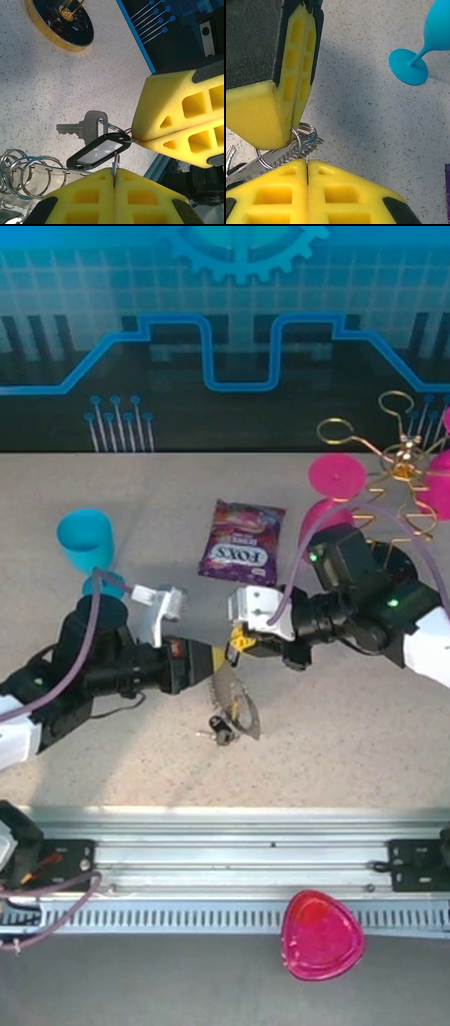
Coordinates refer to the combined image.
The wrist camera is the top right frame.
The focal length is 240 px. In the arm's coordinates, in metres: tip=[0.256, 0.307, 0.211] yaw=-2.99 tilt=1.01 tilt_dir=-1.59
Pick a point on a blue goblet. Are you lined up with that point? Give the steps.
Blue goblet: at (449, 16)
Spot straight below the gripper: (263, 204)
Offset right in the image ≈ 0.193 m
Offset up in the image ≈ 0.194 m
Image right, in the arm's axes = (cos(yaw), sin(yaw)) = (cos(-2.99), sin(-2.99)) = (-0.989, -0.151)
Image up, in the arm's axes = (-sin(yaw), cos(yaw)) = (0.151, -0.989)
Move = offset right × image right + offset up × image up = 0.193 × (-0.989, -0.151) + 0.194 × (0.151, -0.989) = (-0.162, -0.221) m
Goal = tip + move = (0.256, 0.307) + (-0.162, -0.221) = (0.094, 0.086) m
Distance to move = √((-0.162)² + (-0.221)²) = 0.274 m
Lined up (within 0.02 m)? 0.274 ≥ 0.02, so no
